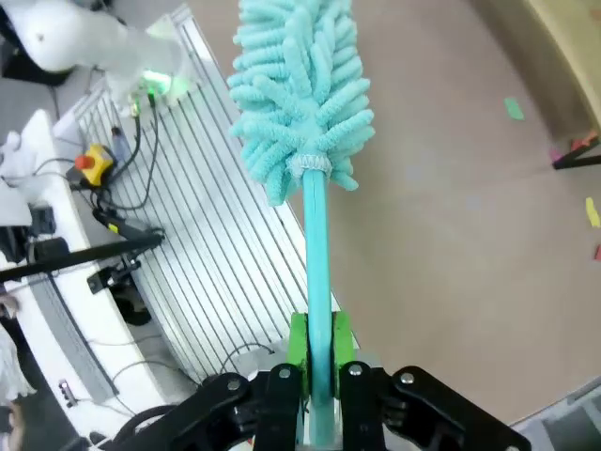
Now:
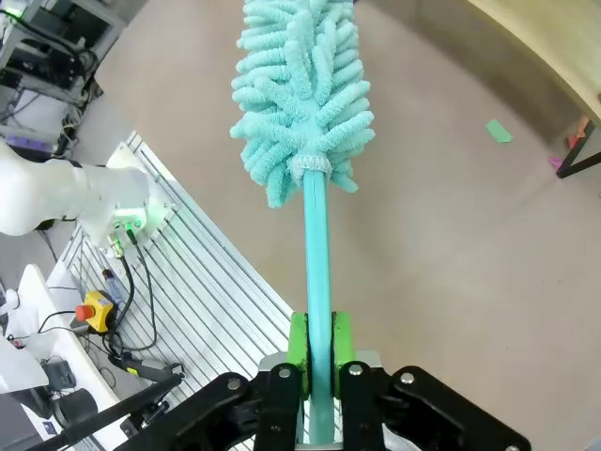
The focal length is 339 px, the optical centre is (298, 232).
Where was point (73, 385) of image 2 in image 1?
[52, 232]
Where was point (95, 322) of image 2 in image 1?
[91, 174]
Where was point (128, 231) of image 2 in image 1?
[149, 94]
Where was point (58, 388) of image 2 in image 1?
[36, 233]
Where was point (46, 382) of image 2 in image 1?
[29, 223]
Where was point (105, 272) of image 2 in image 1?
[114, 129]
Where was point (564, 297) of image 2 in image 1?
[524, 272]
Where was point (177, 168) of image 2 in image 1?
[218, 46]
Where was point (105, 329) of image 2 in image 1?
[98, 183]
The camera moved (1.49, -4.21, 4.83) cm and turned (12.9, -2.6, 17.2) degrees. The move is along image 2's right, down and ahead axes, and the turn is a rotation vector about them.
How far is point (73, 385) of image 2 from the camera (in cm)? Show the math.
Match in image 1: (52, 232)
Lens distortion: too large to triangulate
Depth by eye ≈ 67.0 cm
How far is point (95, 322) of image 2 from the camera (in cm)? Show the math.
Match in image 1: (91, 174)
Lens distortion: too large to triangulate
Depth by eye ≈ 70.0 cm
